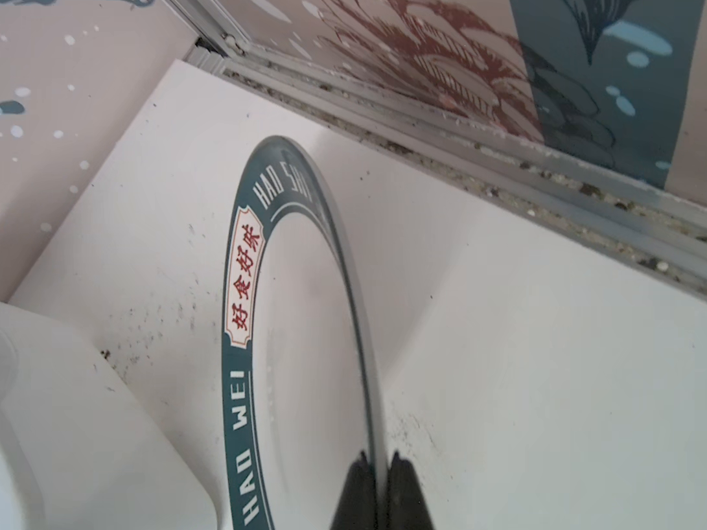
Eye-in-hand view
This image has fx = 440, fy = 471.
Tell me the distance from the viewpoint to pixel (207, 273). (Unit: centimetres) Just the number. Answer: 38.5
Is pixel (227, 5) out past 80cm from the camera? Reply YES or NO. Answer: NO
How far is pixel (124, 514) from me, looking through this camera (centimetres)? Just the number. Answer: 24.1
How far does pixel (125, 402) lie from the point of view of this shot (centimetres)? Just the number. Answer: 34.2
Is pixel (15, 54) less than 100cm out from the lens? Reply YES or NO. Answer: YES
